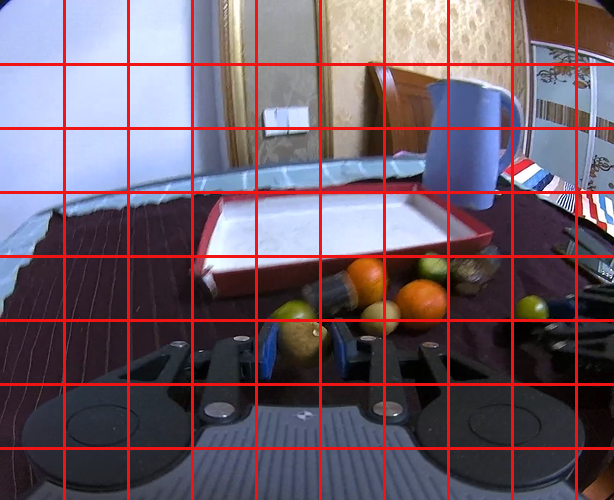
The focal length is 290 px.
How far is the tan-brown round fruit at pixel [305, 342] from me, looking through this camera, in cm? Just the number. 13.4
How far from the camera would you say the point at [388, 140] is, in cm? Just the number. 109.7
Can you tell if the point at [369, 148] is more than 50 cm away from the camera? yes
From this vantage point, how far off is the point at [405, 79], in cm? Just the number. 107.5
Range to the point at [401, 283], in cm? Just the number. 27.0
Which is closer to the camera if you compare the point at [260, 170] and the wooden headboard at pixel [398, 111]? point at [260, 170]
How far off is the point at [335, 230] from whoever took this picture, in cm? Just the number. 36.9
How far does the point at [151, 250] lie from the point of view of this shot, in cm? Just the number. 34.4
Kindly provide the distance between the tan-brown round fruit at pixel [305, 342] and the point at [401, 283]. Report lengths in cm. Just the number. 16.7
